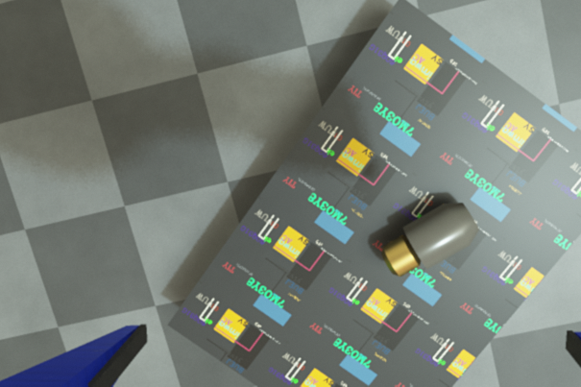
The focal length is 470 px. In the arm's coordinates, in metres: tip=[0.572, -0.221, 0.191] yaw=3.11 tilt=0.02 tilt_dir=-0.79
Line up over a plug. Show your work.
Plug: pixel (431, 239)
Spot straight below the gripper: (357, 221)
Error right in the image ≈ 0.031 m
Error up in the image ≈ -0.001 m
Image right, in the arm's axes = (cos(yaw), sin(yaw)) = (cos(3.11), sin(3.11)) = (-1.000, 0.032)
Image up, in the arm's axes = (-sin(yaw), cos(yaw)) = (-0.032, -1.000)
Move = error right · image right + error up · image up = 0.031 · (-1.000, 0.032) + (-0.001) · (-0.032, -1.000) = (-0.031, 0.002) m
New position = tip + move = (0.572, -0.221) + (-0.031, 0.002) = (0.541, -0.219) m
Length of the move = √((-0.031)² + 0.002²) = 0.031 m
Lined up before the move (within 0.02 m)? 0.031 ≥ 0.02, so no
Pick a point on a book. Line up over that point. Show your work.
Book: pixel (359, 197)
Spot straight below the gripper: (357, 221)
Error right in the image ≈ 0.001 m
Error up in the image ≈ 0.012 m
Image right, in the arm's axes = (cos(yaw), sin(yaw)) = (cos(3.11), sin(3.11)) = (-1.000, 0.032)
Image up, in the arm's axes = (-sin(yaw), cos(yaw)) = (-0.032, -1.000)
Move = error right · image right + error up · image up = 0.001 · (-1.000, 0.032) + 0.012 · (-0.032, -1.000) = (-0.001, -0.012) m
New position = tip + move = (0.572, -0.221) + (-0.001, -0.012) = (0.571, -0.233) m
Length of the move = √((-0.001)² + (-0.012)²) = 0.012 m
Lined up before the move (within 0.02 m)? 0.012 < 0.02, so yes
